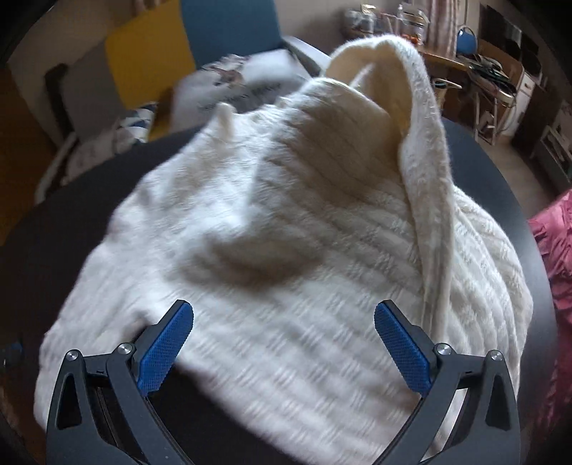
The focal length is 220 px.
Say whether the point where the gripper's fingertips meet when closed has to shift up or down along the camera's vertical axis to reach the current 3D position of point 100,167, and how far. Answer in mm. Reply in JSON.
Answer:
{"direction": "up", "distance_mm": 182}

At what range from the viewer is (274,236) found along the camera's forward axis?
0.159 m

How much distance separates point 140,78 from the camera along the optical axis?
588 mm

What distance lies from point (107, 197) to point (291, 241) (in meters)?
0.306

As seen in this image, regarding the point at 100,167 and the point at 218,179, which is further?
the point at 100,167

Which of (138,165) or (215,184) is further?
(138,165)

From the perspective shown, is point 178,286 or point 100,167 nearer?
point 178,286

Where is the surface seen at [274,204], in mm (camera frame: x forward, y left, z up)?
(163, 6, 27)

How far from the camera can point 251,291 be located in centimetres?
16.1

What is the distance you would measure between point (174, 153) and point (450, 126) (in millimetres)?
453

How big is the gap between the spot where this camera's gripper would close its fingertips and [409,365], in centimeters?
8.2

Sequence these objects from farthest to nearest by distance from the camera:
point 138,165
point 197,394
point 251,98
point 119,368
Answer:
1. point 251,98
2. point 138,165
3. point 197,394
4. point 119,368

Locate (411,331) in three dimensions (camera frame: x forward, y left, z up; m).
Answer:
(0.073, -0.052, -0.037)

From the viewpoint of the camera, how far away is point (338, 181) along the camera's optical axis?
168mm

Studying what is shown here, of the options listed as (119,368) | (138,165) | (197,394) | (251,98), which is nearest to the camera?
(119,368)

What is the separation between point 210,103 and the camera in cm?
58.4

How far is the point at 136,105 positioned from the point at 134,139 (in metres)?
0.314

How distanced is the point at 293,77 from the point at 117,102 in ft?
2.572

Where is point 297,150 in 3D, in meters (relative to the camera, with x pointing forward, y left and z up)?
(0.161, -0.011, 0.070)

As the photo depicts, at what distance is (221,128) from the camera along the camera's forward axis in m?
0.239

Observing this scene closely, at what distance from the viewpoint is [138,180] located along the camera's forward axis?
259mm

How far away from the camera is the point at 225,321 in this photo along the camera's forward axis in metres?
0.151

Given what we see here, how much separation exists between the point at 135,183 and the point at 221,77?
1.851 feet

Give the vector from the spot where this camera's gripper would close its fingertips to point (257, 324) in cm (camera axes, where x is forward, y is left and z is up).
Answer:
(1.8, 1.9, -2.3)

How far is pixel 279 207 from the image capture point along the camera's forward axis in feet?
0.532

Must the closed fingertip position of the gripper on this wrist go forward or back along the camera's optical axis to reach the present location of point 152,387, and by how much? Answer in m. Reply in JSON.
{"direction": "back", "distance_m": 0.075}

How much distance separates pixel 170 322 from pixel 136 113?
910 mm
